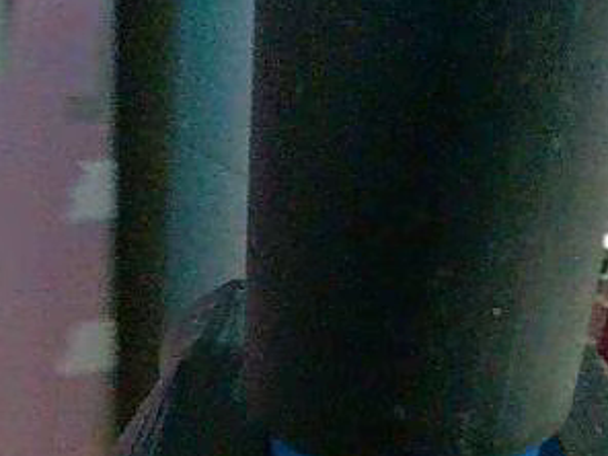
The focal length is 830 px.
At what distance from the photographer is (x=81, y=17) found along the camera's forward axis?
17.52 inches

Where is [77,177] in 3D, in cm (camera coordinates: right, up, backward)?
(-12.6, 2.8, -46.8)

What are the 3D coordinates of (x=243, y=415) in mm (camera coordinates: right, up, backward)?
(-5, -15, -65)

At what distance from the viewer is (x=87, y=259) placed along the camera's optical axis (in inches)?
19.22

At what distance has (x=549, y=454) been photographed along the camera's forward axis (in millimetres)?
63

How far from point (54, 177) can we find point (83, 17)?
87 millimetres

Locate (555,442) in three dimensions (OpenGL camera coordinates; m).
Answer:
(0.020, -0.017, -0.064)

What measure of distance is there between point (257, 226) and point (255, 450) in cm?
1.8

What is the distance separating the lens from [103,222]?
489 millimetres

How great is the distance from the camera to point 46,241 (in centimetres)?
46.8

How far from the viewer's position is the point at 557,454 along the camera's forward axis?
0.063 m

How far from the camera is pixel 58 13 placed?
0.437 metres

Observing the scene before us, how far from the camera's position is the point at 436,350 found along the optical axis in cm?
5.4

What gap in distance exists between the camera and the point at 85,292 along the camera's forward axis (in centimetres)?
49.3

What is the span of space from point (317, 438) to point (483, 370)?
12 mm
